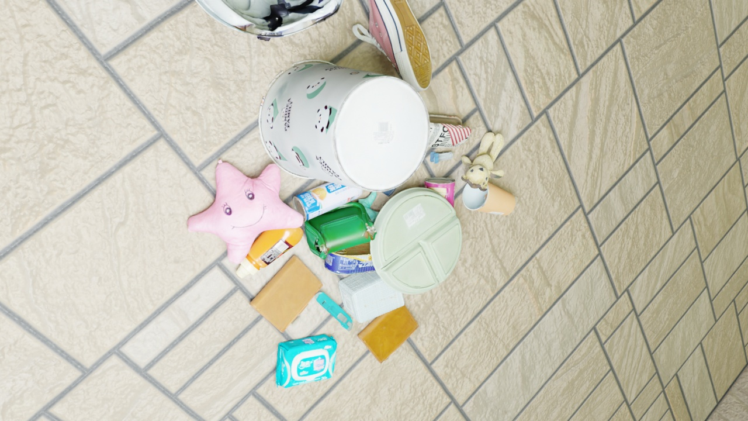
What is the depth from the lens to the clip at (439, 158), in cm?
121.6
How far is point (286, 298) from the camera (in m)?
1.07
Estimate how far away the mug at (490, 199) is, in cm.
129.2
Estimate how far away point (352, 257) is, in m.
1.10
